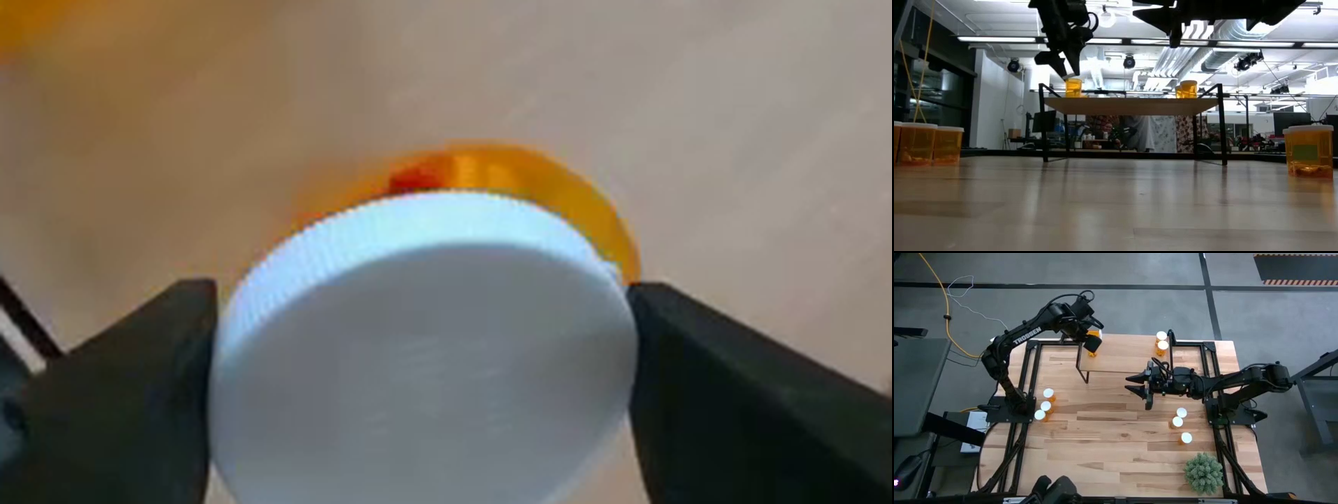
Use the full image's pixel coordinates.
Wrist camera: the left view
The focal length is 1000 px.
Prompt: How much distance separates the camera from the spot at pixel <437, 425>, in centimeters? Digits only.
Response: 10.3

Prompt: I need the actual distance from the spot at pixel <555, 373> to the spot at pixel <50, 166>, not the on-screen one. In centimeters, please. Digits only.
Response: 10.7

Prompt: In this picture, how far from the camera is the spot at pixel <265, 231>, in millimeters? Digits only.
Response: 179

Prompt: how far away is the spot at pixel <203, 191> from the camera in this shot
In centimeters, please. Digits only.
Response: 17.5

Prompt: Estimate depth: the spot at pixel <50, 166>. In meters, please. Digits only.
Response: 0.168

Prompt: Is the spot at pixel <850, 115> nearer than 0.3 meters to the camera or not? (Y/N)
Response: Y.

